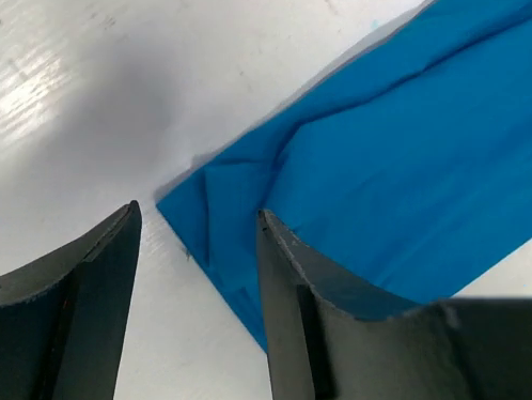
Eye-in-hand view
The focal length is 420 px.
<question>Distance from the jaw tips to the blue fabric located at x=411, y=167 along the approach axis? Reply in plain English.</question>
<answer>The approach depth from the fingertips to the blue fabric is about 0.087 m.</answer>
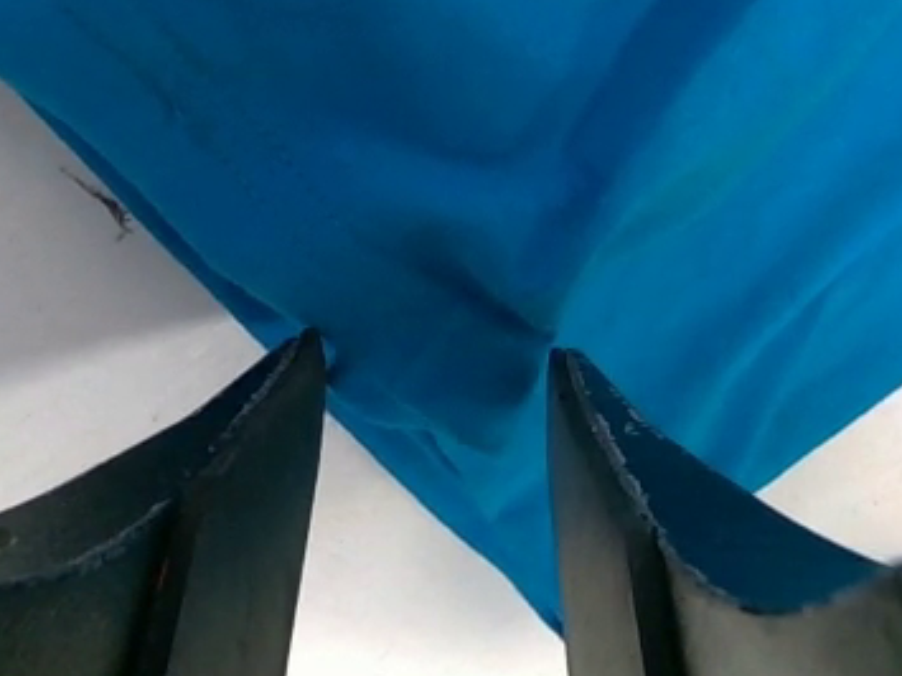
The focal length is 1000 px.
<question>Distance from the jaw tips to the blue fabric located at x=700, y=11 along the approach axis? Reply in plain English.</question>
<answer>The approach depth from the fingertips to the blue fabric is about 0.045 m.</answer>
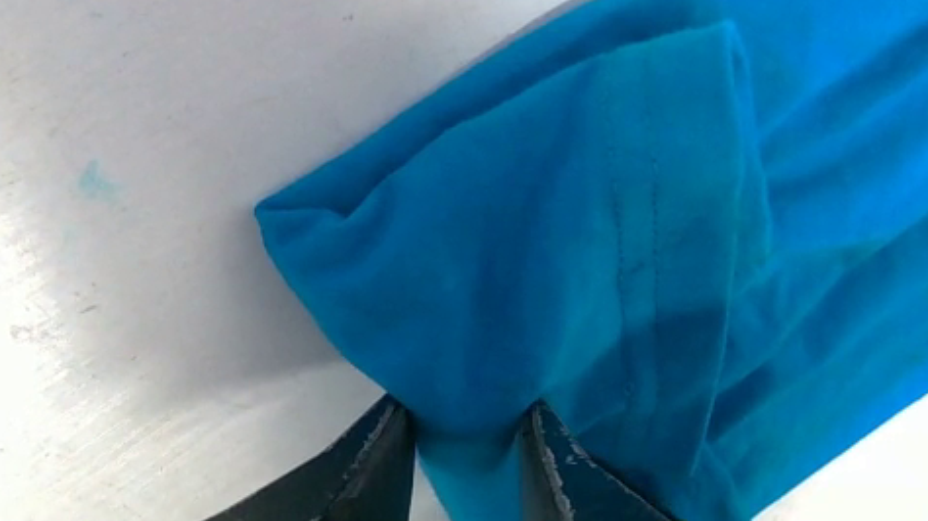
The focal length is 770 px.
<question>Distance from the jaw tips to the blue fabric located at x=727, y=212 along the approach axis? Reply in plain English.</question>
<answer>The approach depth from the fingertips to the blue fabric is about 0.030 m.</answer>
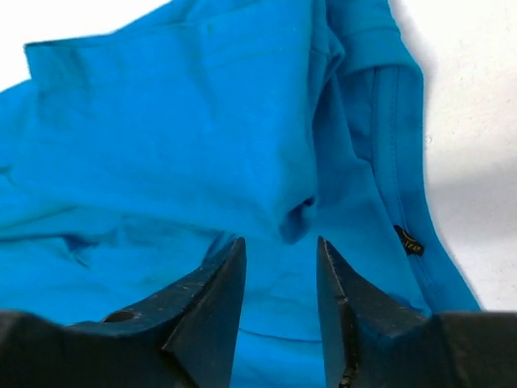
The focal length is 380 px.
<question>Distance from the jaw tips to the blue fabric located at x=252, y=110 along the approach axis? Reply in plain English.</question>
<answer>The approach depth from the fingertips to the blue fabric is about 0.056 m.</answer>
